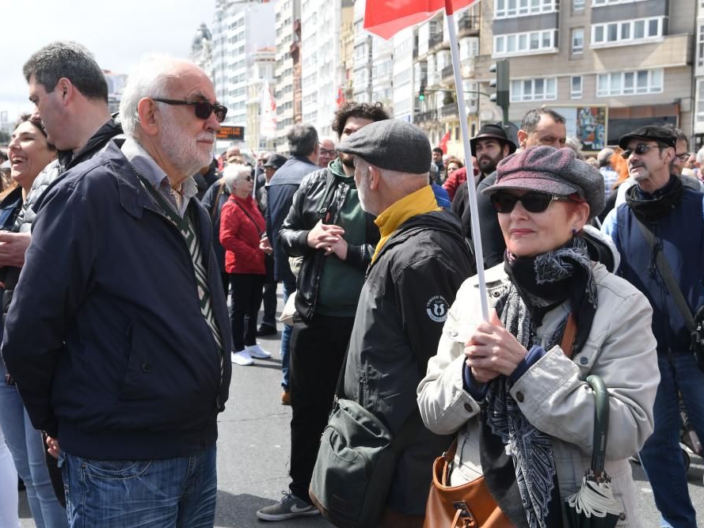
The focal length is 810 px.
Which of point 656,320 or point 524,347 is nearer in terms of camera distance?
point 524,347

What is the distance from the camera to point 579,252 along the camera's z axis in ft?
8.00

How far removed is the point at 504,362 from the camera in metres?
2.28

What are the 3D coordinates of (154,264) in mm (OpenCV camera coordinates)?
(-624, 3, 2532)

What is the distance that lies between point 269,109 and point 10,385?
42.1 ft

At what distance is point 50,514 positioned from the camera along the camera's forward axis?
3569mm

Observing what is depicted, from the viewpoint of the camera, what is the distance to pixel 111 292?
248cm

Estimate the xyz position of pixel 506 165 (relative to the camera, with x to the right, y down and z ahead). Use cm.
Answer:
(49, -31, 257)

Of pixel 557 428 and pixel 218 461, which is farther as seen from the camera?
pixel 218 461

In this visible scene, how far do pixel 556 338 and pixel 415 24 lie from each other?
137 centimetres

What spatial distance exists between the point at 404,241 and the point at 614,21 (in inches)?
2312

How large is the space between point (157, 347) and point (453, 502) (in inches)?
40.6

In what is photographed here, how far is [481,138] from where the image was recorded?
644cm

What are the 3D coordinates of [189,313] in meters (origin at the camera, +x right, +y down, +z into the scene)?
(-0.52, 0.16, 2.59)

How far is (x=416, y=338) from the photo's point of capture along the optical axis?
121 inches

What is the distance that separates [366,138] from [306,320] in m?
1.46

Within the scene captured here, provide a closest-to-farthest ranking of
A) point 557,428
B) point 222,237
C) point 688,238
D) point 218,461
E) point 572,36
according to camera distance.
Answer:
1. point 557,428
2. point 688,238
3. point 218,461
4. point 222,237
5. point 572,36

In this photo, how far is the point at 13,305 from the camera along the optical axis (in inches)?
98.4

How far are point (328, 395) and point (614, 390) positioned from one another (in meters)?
2.68

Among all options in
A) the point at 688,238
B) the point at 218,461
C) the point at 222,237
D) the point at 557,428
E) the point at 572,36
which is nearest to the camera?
the point at 557,428

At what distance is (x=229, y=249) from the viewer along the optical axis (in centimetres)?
934

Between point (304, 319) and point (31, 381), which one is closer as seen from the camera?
point (31, 381)

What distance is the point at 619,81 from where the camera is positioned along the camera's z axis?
5694 centimetres
